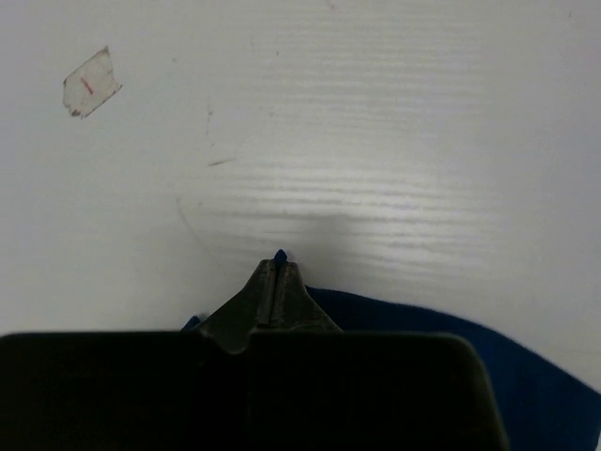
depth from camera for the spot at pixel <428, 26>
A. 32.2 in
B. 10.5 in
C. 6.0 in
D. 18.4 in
C
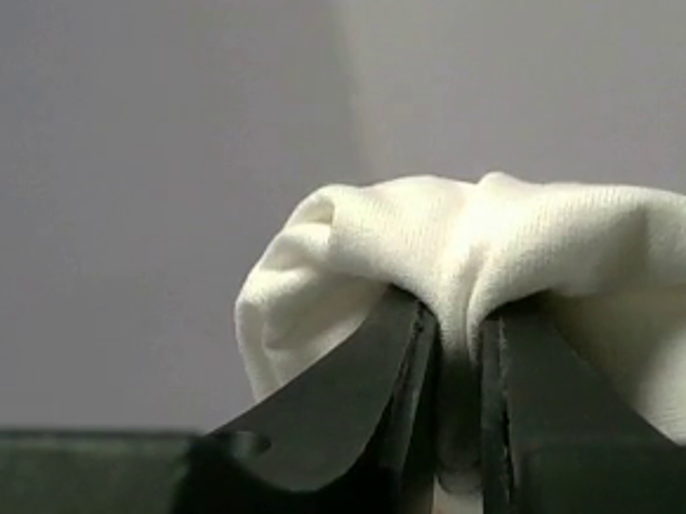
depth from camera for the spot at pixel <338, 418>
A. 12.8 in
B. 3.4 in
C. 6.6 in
B
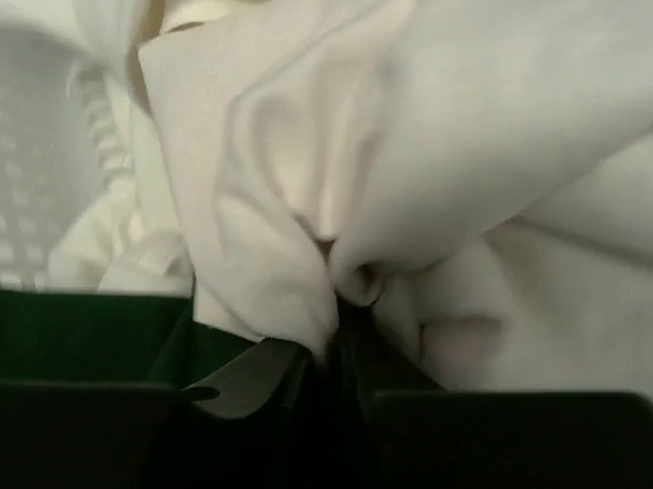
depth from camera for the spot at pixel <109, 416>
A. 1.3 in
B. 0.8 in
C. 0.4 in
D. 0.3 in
A
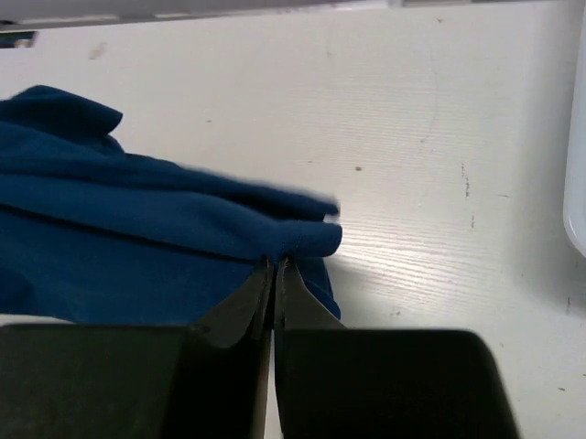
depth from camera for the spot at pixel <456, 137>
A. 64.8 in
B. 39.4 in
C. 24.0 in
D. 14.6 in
D
